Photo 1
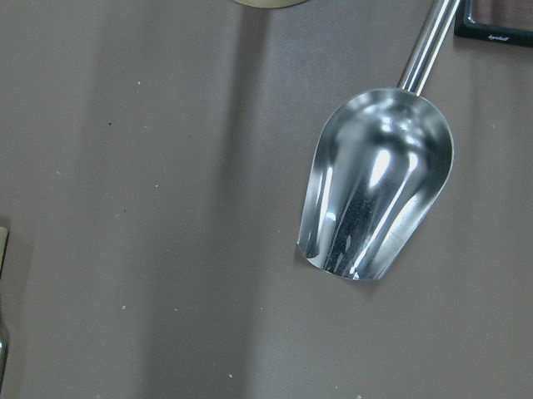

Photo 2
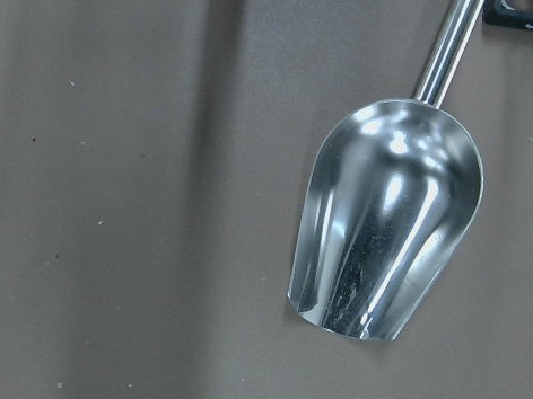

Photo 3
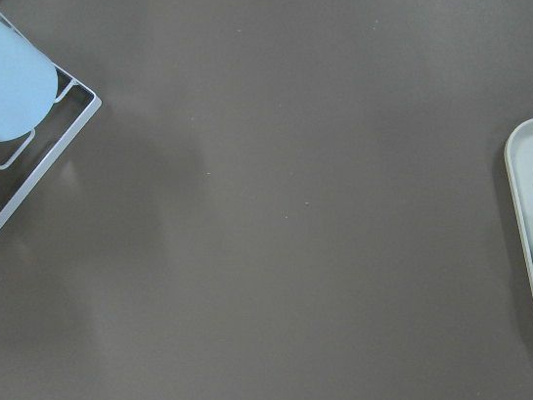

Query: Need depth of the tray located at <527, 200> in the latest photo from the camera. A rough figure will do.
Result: Looks like 16 in.
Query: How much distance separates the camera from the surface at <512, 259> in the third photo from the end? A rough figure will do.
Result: Maybe 12 in.
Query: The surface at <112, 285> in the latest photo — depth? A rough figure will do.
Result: Somewhere near 15 in.
